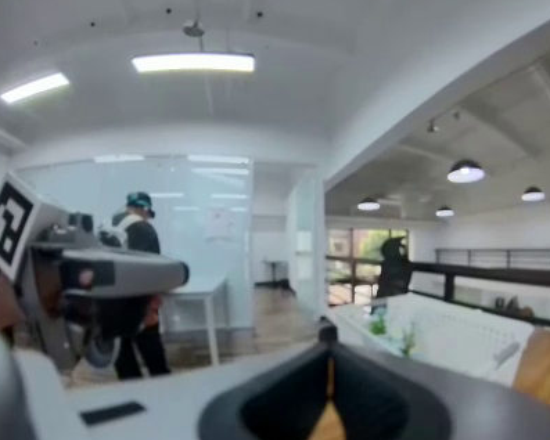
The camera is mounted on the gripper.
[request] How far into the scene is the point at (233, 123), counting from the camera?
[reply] 3.07 metres
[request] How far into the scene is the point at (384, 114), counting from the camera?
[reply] 1.63 metres
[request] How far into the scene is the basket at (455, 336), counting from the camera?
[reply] 0.30 metres
